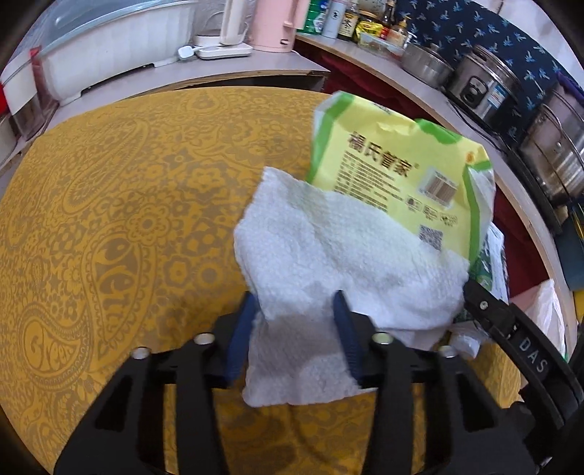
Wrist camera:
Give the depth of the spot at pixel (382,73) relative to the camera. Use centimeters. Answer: It's about 39.5 cm away.
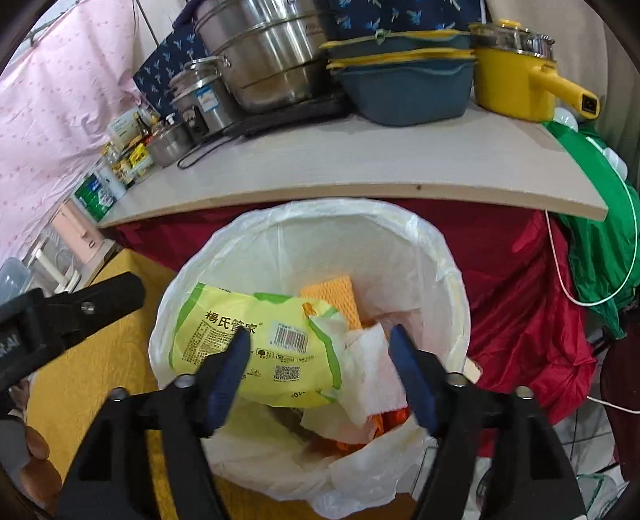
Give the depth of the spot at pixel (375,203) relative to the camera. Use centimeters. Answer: It's about 21.9 cm away.
